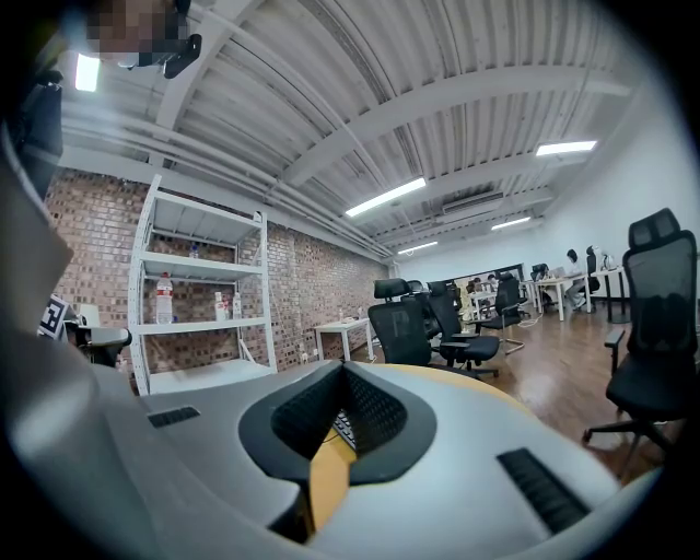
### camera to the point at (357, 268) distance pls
3878mm

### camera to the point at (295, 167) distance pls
1774mm

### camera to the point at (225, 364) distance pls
1197mm

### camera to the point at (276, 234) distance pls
2169mm

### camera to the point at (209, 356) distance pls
1217mm

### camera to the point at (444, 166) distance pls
2091mm

